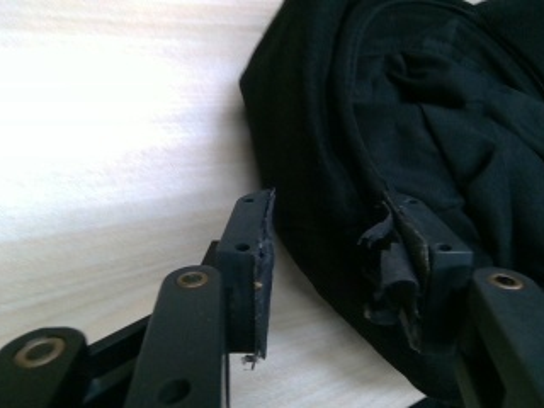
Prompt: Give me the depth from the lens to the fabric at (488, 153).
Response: 16.8 cm

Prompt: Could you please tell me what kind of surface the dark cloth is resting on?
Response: It is resting on a pale surface with a wood-like grain.

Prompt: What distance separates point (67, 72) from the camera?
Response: 15.3 cm

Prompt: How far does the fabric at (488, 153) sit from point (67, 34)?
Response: 19.4 cm

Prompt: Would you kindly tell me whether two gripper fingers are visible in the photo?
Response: Yes, two gripper fingers are visible.

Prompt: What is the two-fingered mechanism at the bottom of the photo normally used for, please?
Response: Grasping and holding objects

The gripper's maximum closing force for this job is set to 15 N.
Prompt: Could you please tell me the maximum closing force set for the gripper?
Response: 15 N

